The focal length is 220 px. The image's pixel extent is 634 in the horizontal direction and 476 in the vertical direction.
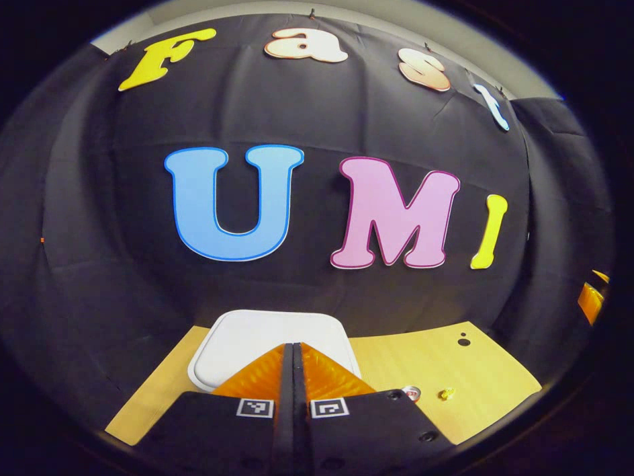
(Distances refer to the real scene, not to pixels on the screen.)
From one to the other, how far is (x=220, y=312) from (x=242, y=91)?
704 millimetres

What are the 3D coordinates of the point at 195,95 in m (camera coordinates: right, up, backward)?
(-0.282, 0.407, -0.352)

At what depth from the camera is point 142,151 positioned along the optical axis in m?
0.372

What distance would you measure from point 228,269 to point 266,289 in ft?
0.397

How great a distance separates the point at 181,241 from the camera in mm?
468

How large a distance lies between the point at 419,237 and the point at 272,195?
1.329 feet

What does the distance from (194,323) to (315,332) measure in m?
0.517

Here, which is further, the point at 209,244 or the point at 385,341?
the point at 385,341

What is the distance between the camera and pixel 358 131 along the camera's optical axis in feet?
1.474

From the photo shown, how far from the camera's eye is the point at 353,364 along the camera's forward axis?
231 mm

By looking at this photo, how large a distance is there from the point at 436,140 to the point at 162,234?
2.613 ft

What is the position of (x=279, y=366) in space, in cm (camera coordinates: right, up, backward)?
(-2.0, -8.9, -10.7)

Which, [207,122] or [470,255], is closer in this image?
[207,122]

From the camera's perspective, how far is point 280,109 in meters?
0.407

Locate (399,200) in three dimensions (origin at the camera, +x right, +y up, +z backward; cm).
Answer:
(20.9, 10.8, -50.6)

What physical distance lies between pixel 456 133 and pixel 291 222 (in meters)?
0.585

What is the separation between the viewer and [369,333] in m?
0.674

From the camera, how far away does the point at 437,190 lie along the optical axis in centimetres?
50.7

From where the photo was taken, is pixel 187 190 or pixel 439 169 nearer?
pixel 187 190

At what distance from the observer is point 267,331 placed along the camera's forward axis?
0.993 feet

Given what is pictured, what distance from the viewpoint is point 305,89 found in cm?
39.9
